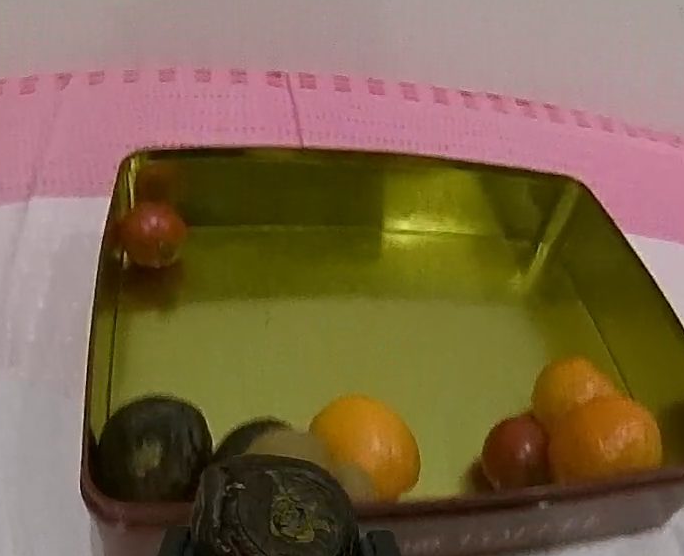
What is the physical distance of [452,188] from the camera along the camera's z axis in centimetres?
30.9

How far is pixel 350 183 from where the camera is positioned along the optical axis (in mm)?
298

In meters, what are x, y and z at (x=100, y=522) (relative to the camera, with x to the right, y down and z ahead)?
(-0.065, 0.065, 0.146)

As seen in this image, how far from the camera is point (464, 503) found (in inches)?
6.40

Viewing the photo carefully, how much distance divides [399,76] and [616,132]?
7.61 inches

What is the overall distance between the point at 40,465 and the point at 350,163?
0.622 ft

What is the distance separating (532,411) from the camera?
0.234 metres

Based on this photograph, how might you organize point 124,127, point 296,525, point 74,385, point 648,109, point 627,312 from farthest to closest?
point 648,109
point 124,127
point 627,312
point 74,385
point 296,525

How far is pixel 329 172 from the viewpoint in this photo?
0.955 ft

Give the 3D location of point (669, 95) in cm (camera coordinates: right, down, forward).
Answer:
(30.2, -17.8, 49.4)

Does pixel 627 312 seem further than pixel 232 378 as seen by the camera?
Yes

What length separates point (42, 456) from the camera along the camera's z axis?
19.6 cm

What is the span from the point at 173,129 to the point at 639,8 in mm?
386

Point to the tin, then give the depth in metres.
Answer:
(604, 510), 0.188 metres

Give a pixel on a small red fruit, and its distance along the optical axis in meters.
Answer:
(516, 452), 0.209 meters

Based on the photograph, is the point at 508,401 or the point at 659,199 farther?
the point at 659,199

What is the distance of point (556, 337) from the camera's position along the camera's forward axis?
0.291 meters

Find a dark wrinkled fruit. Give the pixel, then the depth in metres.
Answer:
[276,547], 0.100 metres

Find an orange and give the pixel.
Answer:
[366,445]

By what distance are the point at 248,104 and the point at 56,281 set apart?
19.8cm

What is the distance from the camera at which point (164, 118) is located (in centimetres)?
37.6
